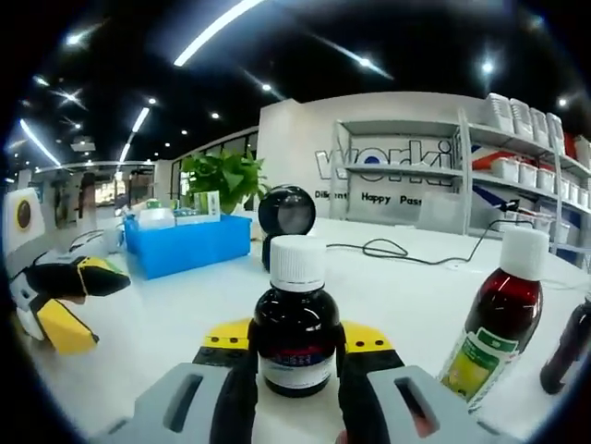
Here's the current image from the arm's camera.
From the camera's viewpoint, the farther of the blue bin at (180,245) and point (151,314) is the blue bin at (180,245).
The plant at (226,176) and the black round scanner at (286,220) sit about 0.36 m from each other.
The plant at (226,176) and the dark medicine bottle at (295,333) differ in depth, and the closer of them is the dark medicine bottle.
The camera is separated from the black round scanner at (286,220) by 0.29 m.
Of point (468,189) and point (209,74), the one nearer the lens is point (468,189).
Point (162,147) is at a depth of 4.58 m.
Point (390,185) lies at roughly 2.33 m from the camera.
Between point (390,185) and the blue bin at (180,245), the distance is 2.53 m.
